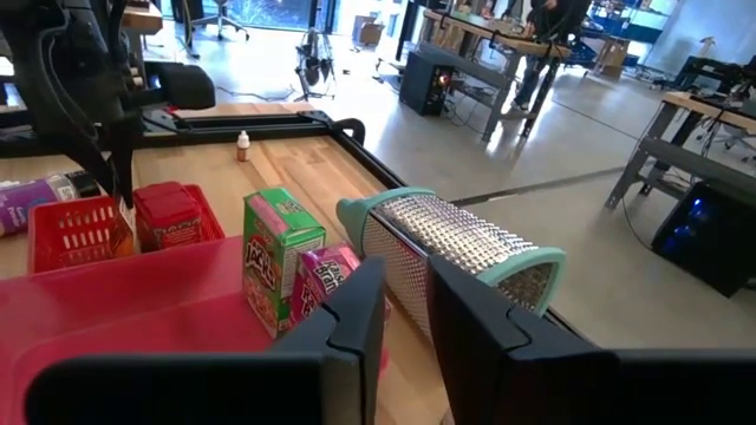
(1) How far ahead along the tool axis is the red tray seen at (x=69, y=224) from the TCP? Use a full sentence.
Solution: Only counting the approach direction, the red tray seen at (x=69, y=224) is forward of the fingertip plane by 25.6 centimetres.
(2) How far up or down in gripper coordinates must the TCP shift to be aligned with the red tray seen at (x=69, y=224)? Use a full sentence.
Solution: The gripper's vertical error to the red tray seen at (x=69, y=224), expressed in its own frame, is 9.4 centimetres down.
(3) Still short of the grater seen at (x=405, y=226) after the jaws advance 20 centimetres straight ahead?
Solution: yes
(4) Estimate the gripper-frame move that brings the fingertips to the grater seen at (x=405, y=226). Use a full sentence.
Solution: The TCP reaches the grater seen at (x=405, y=226) after a tool-frame translation of 2.0 centimetres to the right, 10.2 centimetres down and 27.4 centimetres forward.
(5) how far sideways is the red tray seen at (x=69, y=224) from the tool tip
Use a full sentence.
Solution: The left-right offset of the red tray seen at (x=69, y=224) with respect to the end effector is 32.1 centimetres to the left.
